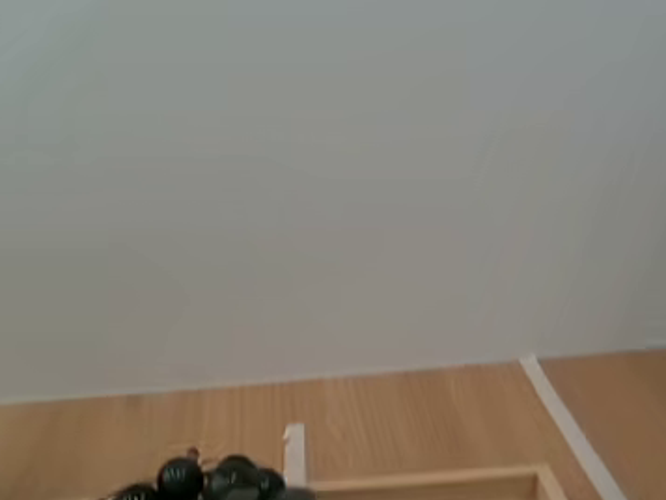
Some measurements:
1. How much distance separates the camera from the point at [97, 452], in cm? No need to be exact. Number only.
43
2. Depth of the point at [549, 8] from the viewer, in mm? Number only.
428
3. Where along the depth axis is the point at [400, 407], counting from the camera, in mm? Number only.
455
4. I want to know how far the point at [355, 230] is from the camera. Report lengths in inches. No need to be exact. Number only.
18
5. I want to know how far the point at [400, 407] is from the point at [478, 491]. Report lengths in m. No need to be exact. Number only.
0.12
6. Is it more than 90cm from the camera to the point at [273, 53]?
no
